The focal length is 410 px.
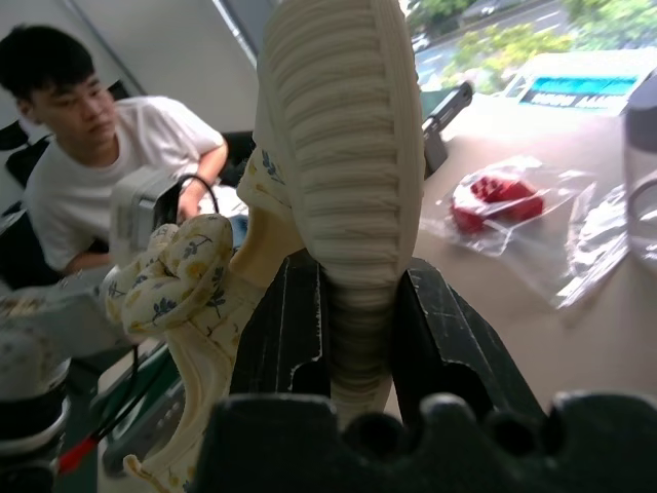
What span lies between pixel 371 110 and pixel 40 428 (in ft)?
1.23

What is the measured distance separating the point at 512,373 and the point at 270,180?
0.07 m

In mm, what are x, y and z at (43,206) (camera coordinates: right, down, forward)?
(-642, -91, 912)

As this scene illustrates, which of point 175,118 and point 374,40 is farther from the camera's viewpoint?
point 175,118

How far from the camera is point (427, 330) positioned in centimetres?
6.5

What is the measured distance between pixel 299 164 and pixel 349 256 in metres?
0.02

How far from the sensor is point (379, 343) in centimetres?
8.2

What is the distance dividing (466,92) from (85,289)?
0.56 metres

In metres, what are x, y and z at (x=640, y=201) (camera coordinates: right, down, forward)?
(0.233, -0.033, 0.299)

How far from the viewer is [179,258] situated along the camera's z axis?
0.13 meters

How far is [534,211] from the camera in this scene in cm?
38.5

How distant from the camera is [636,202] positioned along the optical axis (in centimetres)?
30.0

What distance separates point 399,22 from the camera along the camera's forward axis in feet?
0.23

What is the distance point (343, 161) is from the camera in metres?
0.07

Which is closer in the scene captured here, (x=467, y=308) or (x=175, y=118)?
(x=467, y=308)

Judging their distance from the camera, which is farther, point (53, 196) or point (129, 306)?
point (53, 196)

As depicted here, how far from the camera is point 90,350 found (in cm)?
29.3

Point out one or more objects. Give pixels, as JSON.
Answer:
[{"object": "white shirt", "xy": [108, 180]}]
